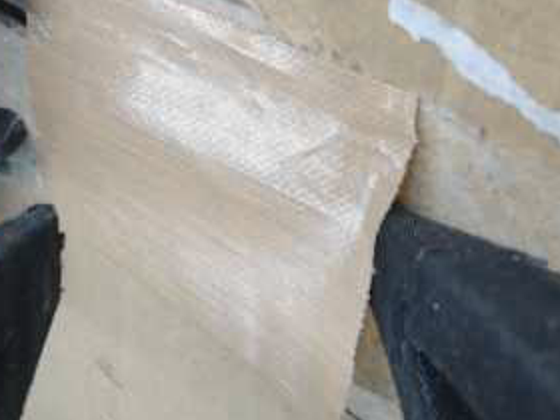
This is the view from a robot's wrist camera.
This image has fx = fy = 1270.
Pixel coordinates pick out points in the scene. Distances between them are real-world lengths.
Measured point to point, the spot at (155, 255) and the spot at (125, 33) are 39 mm apart.
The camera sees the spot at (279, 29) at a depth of 172 mm.
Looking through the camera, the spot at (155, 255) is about 213 mm away.
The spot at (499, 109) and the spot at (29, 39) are 94 mm apart.
